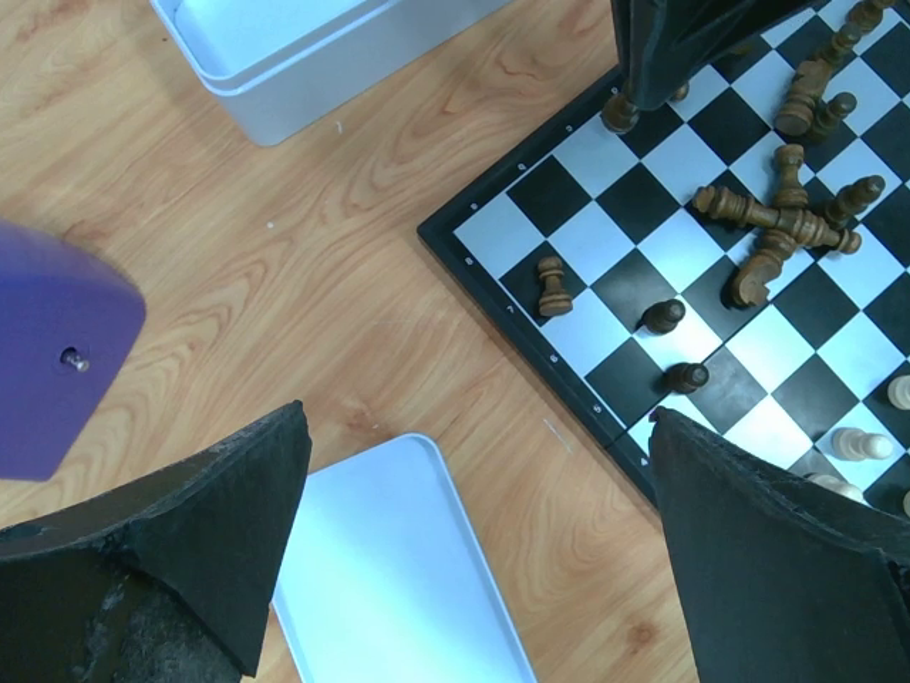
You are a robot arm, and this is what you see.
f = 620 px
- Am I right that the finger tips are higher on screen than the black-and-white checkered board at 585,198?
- No
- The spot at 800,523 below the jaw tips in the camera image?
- Yes
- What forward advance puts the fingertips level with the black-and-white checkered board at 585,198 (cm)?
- 17.2 centimetres
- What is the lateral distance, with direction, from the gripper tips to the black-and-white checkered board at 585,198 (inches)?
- Right 2.0 inches
